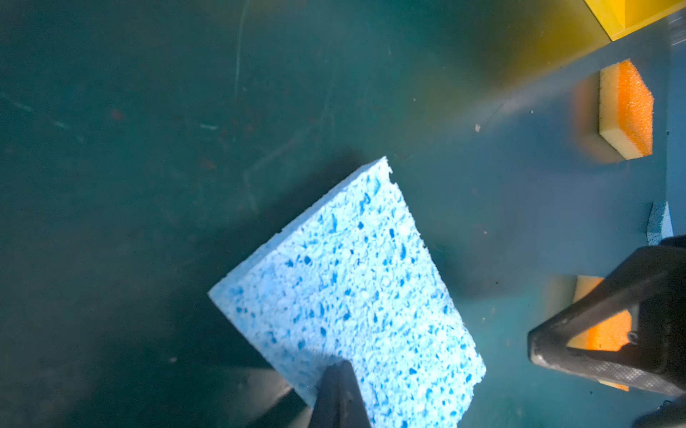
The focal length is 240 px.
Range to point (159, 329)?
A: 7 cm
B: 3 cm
A: 7 cm
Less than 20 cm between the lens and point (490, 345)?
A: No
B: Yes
B: Yes
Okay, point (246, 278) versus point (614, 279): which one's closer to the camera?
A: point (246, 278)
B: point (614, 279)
A: point (246, 278)
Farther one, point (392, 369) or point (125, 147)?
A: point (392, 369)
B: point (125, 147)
A: point (392, 369)
